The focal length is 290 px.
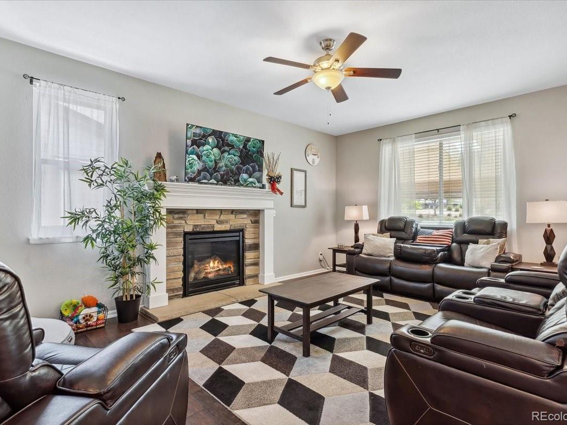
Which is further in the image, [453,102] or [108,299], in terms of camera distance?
[453,102]

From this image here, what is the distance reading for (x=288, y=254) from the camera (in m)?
5.07

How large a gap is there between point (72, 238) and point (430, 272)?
13.4ft

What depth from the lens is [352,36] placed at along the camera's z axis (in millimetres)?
2088

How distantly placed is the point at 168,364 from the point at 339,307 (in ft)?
7.22

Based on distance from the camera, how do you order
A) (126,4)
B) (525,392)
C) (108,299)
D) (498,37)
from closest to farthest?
1. (525,392)
2. (126,4)
3. (498,37)
4. (108,299)

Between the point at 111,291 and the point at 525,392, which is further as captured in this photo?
the point at 111,291

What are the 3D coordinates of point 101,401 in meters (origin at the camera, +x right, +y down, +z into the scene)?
(-0.51, 0.52, 0.80)

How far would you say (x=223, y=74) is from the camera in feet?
10.7

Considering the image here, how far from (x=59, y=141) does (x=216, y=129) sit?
1783mm

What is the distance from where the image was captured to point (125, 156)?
326cm

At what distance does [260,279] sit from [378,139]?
3259 mm

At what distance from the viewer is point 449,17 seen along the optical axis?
7.70ft

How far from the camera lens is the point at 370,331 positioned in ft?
9.12

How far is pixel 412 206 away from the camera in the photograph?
195 inches

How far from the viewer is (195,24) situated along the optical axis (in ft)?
7.78

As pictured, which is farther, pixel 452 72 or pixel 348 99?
pixel 348 99

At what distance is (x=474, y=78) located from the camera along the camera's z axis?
3.41 metres

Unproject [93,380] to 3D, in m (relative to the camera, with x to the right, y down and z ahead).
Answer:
(-0.55, 0.49, 0.83)

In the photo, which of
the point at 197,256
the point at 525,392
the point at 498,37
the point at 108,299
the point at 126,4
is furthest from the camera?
the point at 197,256

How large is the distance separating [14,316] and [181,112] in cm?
349

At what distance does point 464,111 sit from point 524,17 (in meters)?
2.21

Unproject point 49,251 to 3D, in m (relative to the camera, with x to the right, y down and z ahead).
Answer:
(-2.26, 0.38, 2.78)
